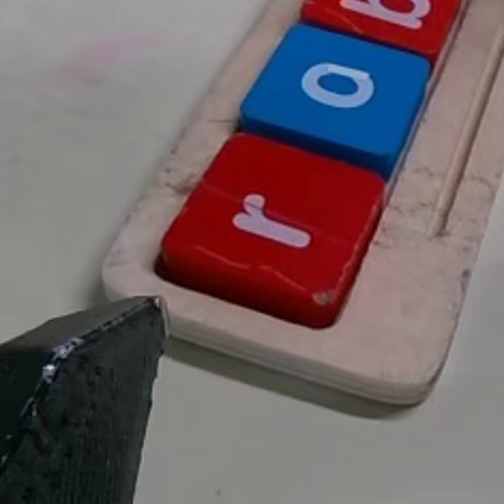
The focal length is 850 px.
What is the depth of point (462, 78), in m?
0.190
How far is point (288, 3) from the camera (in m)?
0.203
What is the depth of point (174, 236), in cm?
14.7
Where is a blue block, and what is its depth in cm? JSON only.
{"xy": [342, 97], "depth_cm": 17.3}
